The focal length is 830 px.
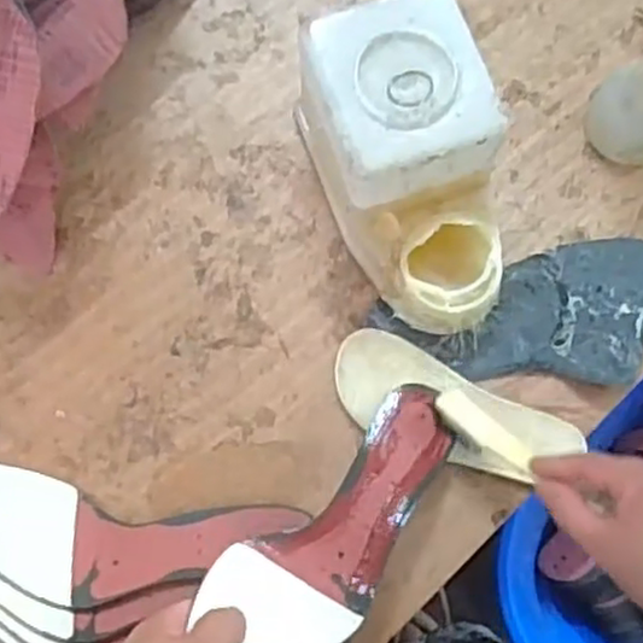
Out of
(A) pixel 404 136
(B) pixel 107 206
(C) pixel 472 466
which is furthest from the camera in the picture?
(B) pixel 107 206

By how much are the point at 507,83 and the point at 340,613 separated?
0.410m

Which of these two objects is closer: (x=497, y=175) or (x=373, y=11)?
(x=373, y=11)

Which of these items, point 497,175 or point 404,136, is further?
point 497,175

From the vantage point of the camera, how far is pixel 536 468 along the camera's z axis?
511 millimetres

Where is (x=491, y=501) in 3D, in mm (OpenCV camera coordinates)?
(118, 125, 575)

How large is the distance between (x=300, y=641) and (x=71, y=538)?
0.614 feet

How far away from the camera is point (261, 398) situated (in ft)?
1.951

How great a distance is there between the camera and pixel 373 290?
0.607 m

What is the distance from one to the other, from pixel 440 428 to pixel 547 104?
269 mm

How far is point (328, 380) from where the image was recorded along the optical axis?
0.596m

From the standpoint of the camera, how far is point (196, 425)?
1.933 ft

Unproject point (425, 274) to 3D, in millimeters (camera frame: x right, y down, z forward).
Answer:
(73, -33, 581)

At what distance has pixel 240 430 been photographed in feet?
1.936

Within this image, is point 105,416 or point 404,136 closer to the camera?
point 404,136

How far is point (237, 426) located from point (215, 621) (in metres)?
0.198

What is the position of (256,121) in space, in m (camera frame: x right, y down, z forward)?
(-0.050, -0.153, 0.641)

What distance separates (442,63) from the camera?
0.513 metres

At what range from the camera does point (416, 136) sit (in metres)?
0.504

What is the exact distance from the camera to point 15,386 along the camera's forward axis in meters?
0.599

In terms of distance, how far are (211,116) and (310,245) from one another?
0.129 metres

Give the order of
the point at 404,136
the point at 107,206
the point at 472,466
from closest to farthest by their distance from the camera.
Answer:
1. the point at 404,136
2. the point at 472,466
3. the point at 107,206

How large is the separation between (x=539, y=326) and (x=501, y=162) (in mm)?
130
